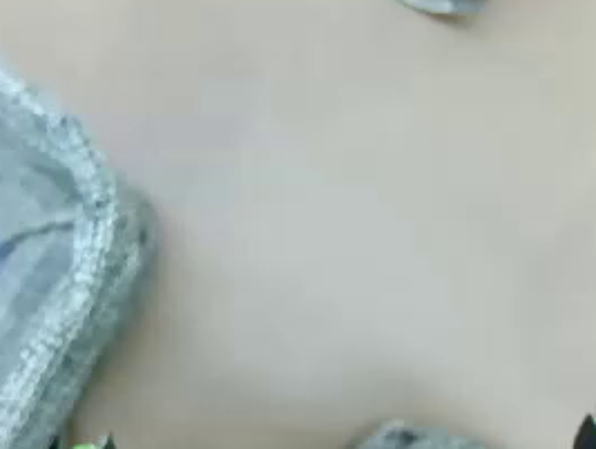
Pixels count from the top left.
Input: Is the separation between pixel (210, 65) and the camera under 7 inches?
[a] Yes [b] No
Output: b
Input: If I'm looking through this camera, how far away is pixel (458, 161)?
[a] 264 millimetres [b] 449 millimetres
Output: a
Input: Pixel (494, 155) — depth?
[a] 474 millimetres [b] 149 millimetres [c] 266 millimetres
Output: c
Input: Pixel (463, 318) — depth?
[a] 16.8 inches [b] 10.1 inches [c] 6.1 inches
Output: b
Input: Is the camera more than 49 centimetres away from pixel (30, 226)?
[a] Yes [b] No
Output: b
